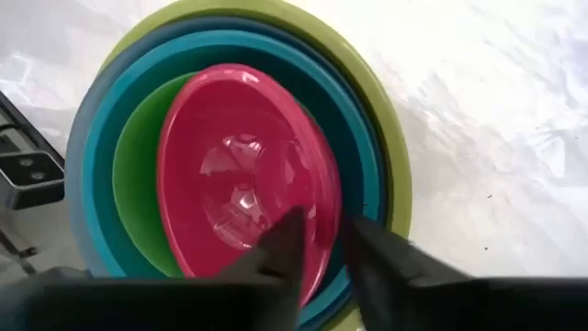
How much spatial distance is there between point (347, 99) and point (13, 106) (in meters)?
0.375

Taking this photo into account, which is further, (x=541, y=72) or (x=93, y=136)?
(x=541, y=72)

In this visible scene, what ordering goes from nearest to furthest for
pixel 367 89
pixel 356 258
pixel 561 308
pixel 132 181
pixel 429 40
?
pixel 561 308 → pixel 356 258 → pixel 367 89 → pixel 132 181 → pixel 429 40

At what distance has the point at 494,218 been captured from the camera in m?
0.191

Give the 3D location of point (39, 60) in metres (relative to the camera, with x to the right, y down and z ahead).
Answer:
(-0.262, -0.109, 0.301)

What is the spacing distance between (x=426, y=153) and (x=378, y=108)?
0.105 meters

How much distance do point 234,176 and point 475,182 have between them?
0.156 meters

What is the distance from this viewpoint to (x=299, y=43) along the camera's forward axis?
117 mm

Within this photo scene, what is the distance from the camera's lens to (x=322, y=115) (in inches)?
4.70

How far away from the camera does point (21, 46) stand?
0.309 metres

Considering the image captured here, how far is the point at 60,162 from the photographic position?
0.940ft

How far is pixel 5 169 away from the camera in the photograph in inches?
9.73

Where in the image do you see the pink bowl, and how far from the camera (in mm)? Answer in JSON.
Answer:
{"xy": [240, 175], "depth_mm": 137}

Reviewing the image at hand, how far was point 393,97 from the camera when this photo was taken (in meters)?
0.205

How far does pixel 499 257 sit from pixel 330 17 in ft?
0.655

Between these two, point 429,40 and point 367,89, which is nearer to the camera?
point 367,89

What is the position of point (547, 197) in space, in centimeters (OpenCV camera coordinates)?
(15.4, 1.8, 18.0)
